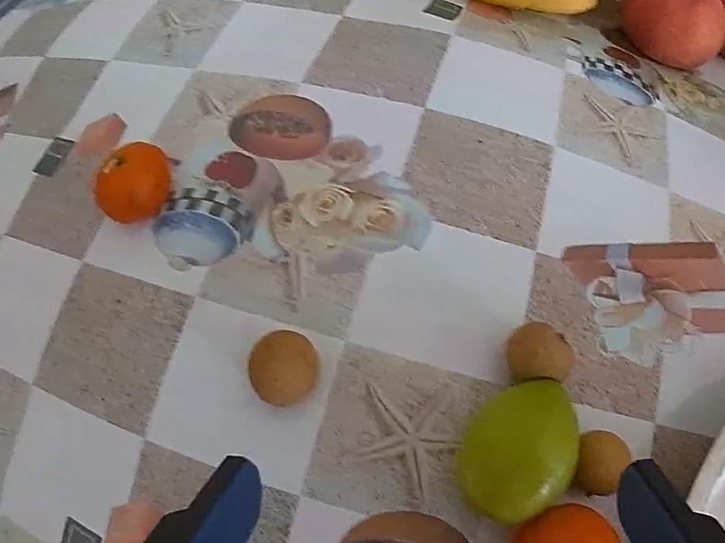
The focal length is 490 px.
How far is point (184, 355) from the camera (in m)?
0.178
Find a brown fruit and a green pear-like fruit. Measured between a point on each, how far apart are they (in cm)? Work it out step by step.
Brown fruit: pixel (283, 367), depth ≈ 16.1 cm
Green pear-like fruit: pixel (519, 453), depth ≈ 14.9 cm
Gap in the image plane ≈ 8.2 cm
Depth gap = 16.1 - 14.9 = 1.2 cm
Total distance = sqrt(gap in the image plane^2 + depth gap^2) = sqrt(8.2^2 + 1.2^2) = 8.3 cm
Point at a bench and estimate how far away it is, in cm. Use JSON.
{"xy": [491, 90], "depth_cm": 23.6}
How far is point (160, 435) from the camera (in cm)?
16.6
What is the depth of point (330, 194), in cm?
20.7
